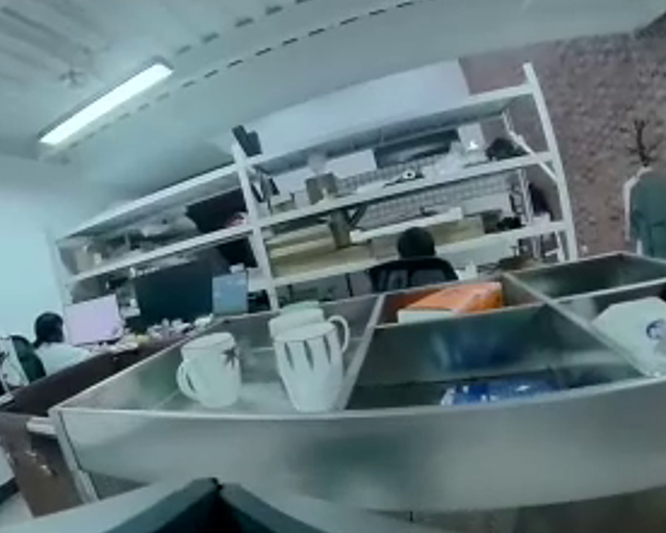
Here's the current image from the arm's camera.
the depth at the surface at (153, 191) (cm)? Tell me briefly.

The depth at the surface at (153, 191) is 432 cm.

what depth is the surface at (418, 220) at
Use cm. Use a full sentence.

The distance from the camera to the surface at (418, 220) is 227 cm.

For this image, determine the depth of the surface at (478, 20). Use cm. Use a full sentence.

The surface at (478, 20) lies at roughly 276 cm from the camera.

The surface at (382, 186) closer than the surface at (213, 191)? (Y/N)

Y

